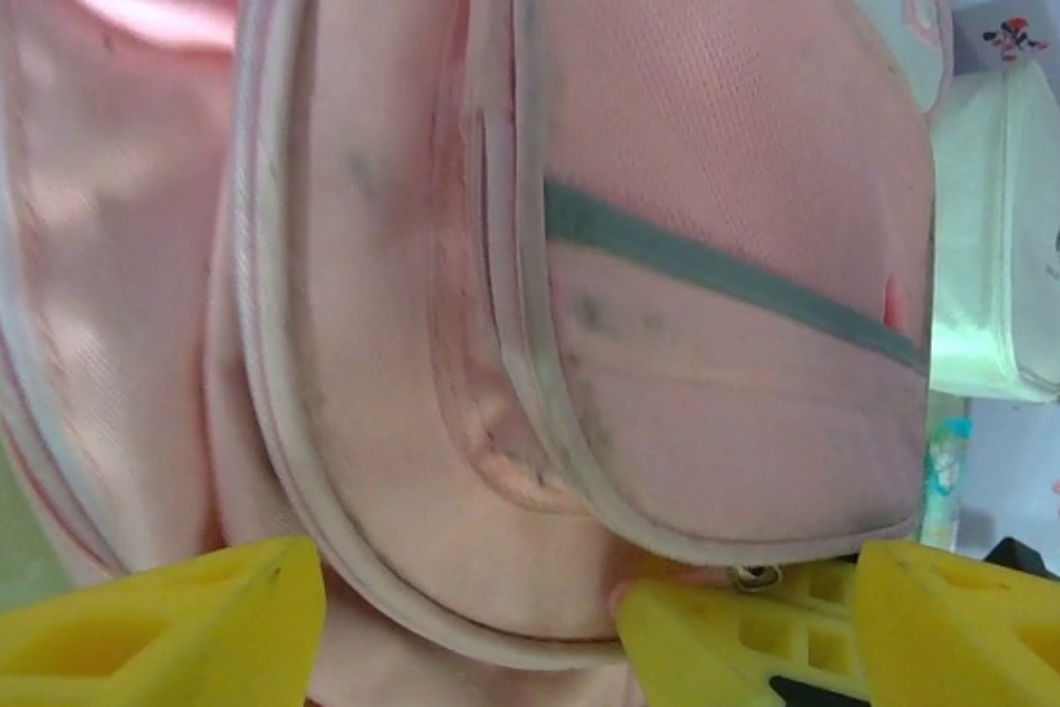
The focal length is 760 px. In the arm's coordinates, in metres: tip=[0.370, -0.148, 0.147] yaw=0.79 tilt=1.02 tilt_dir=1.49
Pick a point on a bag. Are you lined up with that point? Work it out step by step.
Bag: pixel (575, 331)
Going straight down, the gripper lands at: (354, 480)
Gap right in the image: about 0.021 m
Gap up in the image: about 0.026 m
Image right, in the arm's axes = (cos(yaw), sin(yaw)) = (cos(0.79), sin(0.79)) = (0.704, 0.710)
Image up, in the arm's axes = (-sin(yaw), cos(yaw)) = (-0.710, 0.704)
Move = gap right * image right + gap up * image up = 0.021 * (0.704, 0.710) + 0.026 * (-0.710, 0.704) = (-0.004, 0.033) m
New position = tip + move = (0.370, -0.148) + (-0.004, 0.033) = (0.366, -0.115) m
Length of the move = sqrt((-0.004)^2 + 0.033^2) = 0.033 m
Lined up (within 0.02 m)? 0.033 >= 0.02, so no
